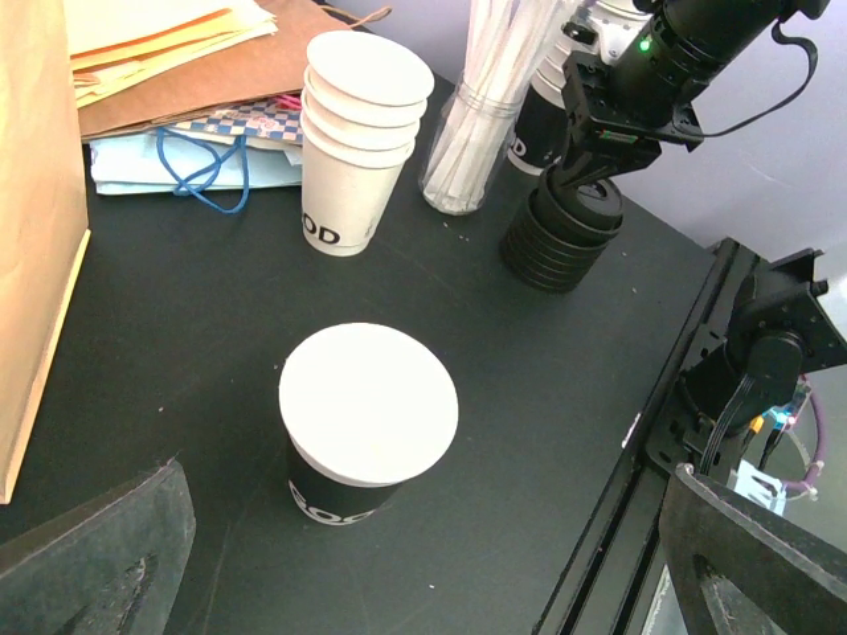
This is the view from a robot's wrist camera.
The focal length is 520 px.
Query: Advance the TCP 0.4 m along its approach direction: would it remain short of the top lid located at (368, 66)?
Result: No
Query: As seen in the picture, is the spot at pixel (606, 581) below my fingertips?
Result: Yes
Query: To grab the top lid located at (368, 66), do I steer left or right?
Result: Left
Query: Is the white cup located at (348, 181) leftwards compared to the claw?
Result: Yes
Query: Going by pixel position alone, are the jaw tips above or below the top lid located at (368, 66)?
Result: Below
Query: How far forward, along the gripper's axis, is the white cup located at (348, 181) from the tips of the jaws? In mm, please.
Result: 317 mm
